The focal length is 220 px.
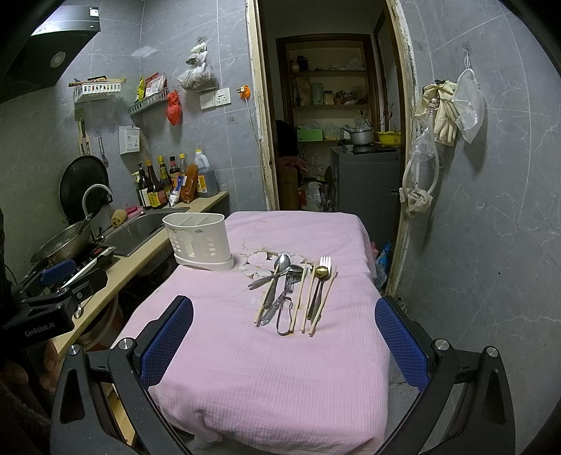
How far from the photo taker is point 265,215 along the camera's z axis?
0.752m

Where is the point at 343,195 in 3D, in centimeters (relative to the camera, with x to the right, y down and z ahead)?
(40.5, -27.1, 136.4)

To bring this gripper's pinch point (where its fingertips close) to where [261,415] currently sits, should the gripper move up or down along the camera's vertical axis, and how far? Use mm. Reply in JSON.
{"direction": "down", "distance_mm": 195}

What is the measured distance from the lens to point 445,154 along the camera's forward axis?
26.51 inches

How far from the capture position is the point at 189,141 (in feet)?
3.369

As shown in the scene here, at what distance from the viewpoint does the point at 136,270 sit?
21.45 inches

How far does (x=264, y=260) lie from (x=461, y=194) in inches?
29.76

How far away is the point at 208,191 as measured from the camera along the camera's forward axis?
104.3 centimetres

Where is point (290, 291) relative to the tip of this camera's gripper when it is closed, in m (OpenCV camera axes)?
(0.016, 0.074, 0.292)

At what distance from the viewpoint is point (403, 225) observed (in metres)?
1.022

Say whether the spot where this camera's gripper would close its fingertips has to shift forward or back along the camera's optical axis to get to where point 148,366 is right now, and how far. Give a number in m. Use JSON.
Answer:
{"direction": "back", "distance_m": 0.071}

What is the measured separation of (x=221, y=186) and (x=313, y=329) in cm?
97.7

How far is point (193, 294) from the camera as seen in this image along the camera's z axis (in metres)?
0.443

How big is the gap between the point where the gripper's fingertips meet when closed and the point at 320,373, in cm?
21.3

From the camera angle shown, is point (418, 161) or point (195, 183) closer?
point (418, 161)

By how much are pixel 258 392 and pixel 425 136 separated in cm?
95.9

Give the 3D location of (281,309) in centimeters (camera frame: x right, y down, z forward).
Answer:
(-0.1, 13.6, 38.2)

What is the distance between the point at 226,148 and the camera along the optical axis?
39.98 inches

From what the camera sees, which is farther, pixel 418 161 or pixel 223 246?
pixel 418 161

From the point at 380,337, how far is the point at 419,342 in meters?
0.289

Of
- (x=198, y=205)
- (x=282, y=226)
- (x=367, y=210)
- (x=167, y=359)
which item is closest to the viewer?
(x=167, y=359)

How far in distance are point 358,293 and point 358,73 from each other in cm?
223.1

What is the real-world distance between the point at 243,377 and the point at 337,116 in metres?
2.326

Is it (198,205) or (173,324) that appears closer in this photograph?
(173,324)

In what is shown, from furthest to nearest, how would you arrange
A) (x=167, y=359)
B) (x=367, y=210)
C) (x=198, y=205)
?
(x=367, y=210), (x=198, y=205), (x=167, y=359)

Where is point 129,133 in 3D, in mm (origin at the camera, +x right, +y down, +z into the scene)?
(-834, -561, 857)

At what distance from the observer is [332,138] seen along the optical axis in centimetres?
199.0
